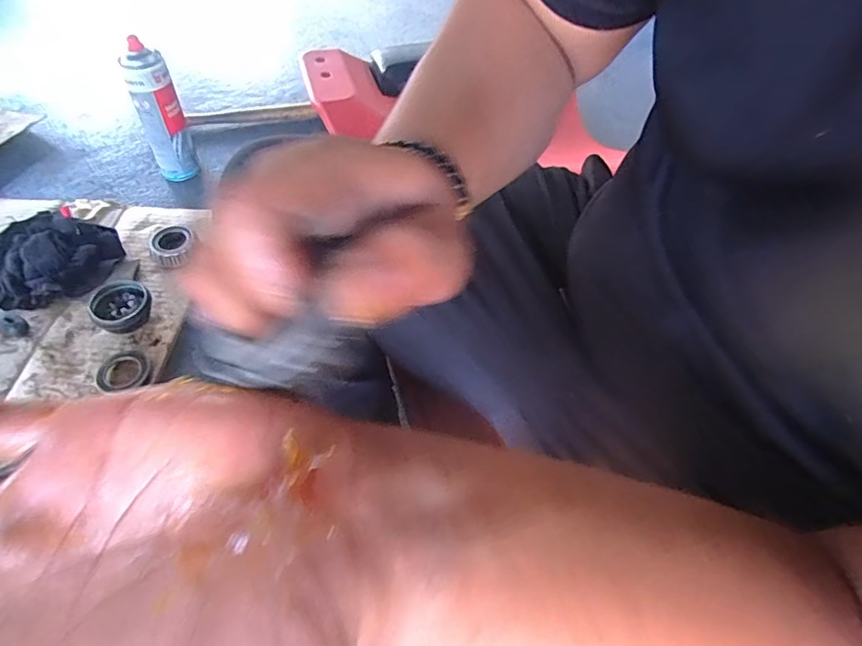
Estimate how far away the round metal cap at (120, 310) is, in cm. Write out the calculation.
Edge pixels: (87, 308), (151, 308)
Physical size ≈ 8.3 cm
Size in pixels = 151 - 87 = 64 px
Focal length ≈ 510 px
Depth = focal length · physical size / size in pixels = 510 · 8.3 / 64 = 66.1 cm
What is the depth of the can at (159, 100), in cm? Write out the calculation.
Edge pixels: (132, 34), (184, 182)
Physical size ≈ 24.2 cm
Size in pixels = √((184 - 132)² + (182 - 34)²) = 157 px
Depth = focal length · physical size / size in pixels = 510 · 24.2 / 157 = 78.6 cm
